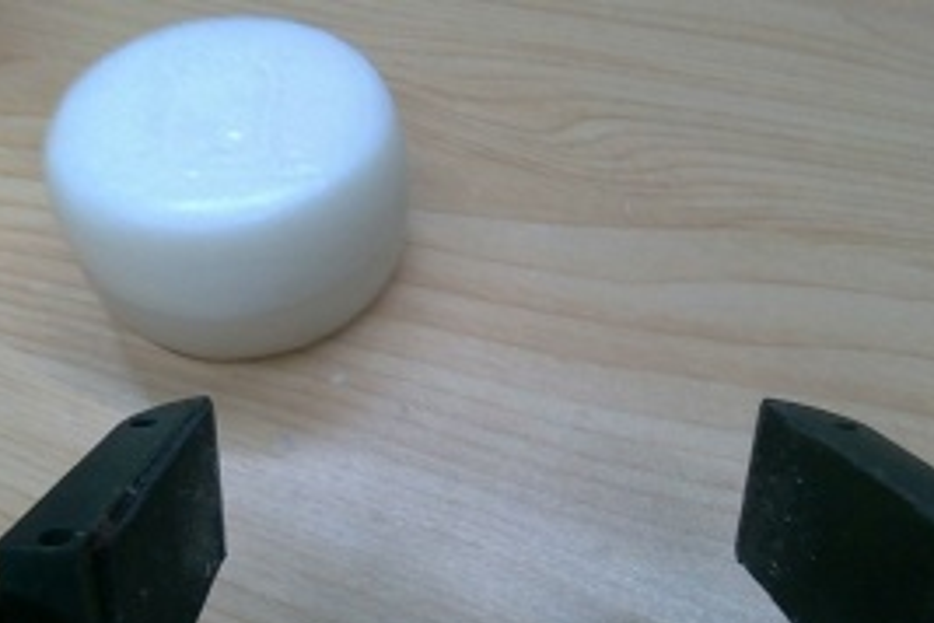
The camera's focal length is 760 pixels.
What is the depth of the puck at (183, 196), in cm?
13.0
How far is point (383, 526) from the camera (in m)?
0.130
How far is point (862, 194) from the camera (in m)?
0.174
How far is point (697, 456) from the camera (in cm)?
13.7
